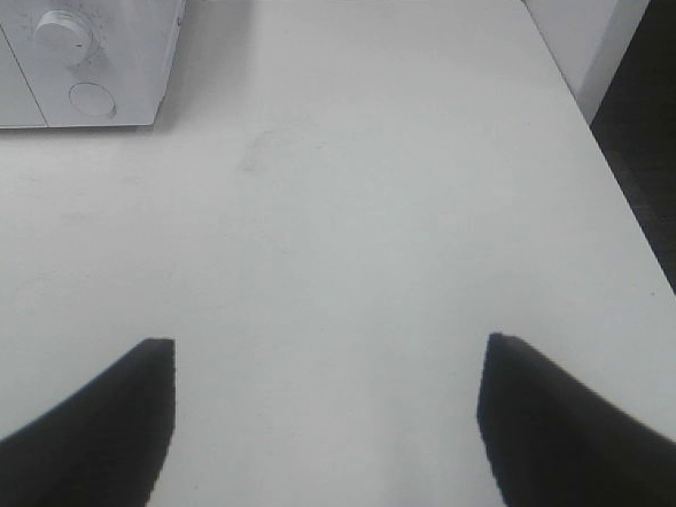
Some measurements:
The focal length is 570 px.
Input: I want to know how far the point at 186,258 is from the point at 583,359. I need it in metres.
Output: That's roughly 0.289 metres.
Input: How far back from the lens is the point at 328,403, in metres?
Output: The point at 328,403 sits about 0.367 metres away.
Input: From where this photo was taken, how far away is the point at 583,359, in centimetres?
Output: Looks like 38.9 centimetres.
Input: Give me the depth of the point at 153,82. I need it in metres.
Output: Close to 0.495 metres.
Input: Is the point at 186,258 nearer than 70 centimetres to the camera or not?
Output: yes
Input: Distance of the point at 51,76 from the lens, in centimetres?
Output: 45.9 centimetres or so.
